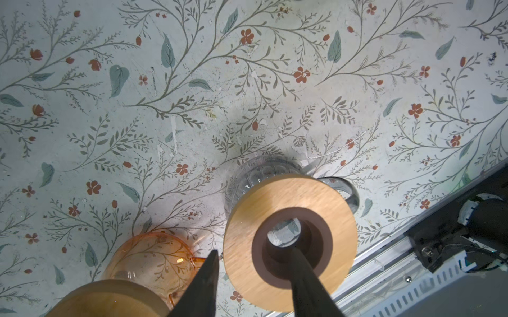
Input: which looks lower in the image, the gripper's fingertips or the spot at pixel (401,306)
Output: The spot at pixel (401,306).
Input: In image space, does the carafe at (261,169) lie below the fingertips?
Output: No.
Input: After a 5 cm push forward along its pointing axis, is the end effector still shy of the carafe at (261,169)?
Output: Yes.
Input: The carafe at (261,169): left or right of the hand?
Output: Right.
